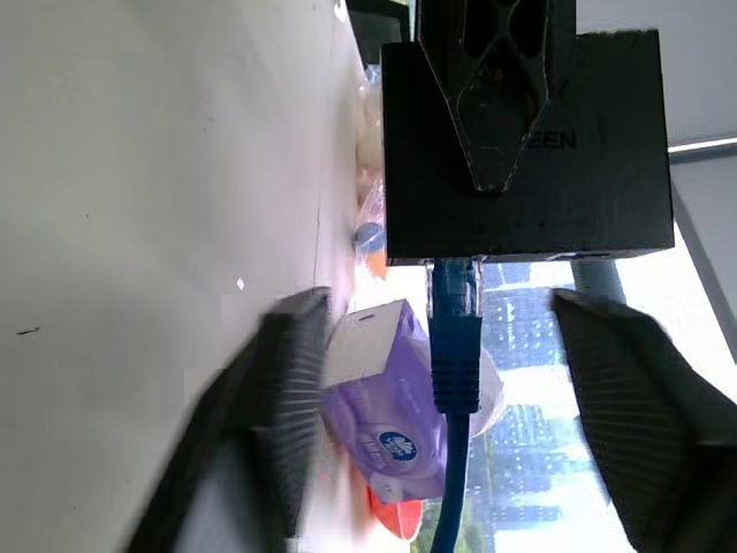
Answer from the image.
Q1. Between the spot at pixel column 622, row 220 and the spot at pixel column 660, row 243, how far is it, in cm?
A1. Best guess: 0.9 cm.

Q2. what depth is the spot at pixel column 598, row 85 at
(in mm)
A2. Somewhere near 98 mm.

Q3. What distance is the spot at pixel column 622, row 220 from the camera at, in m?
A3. 0.097 m or so.

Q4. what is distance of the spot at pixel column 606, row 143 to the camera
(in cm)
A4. The spot at pixel column 606, row 143 sits about 9.8 cm away.

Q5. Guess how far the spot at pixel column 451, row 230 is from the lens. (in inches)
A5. It's about 3.9 in away.

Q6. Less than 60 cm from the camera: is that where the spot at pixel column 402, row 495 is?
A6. yes

